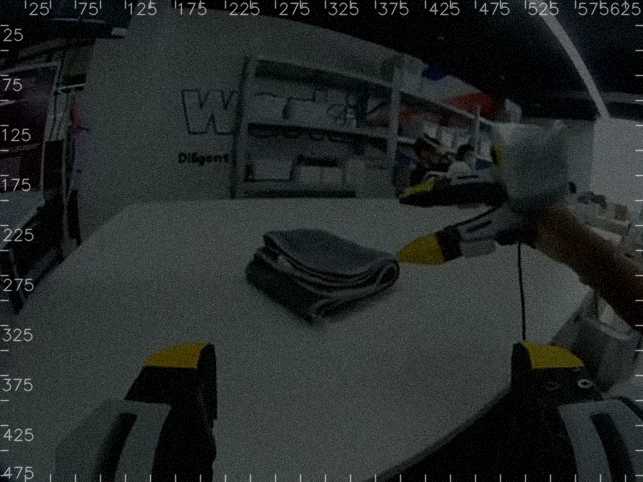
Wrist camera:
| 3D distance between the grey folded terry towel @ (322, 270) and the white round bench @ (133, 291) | 0.3 meters |
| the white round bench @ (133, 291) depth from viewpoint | 0.4 meters |
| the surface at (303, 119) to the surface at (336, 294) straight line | 2.6 meters |
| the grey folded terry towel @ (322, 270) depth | 0.4 meters |
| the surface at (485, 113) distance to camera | 4.2 meters |
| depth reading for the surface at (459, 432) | 0.2 meters |
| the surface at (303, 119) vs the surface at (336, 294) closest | The surface at (336, 294) |
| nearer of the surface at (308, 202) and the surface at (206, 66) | The surface at (308, 202) |
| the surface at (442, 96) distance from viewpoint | 3.8 meters |
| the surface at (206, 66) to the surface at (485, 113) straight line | 4.8 meters |
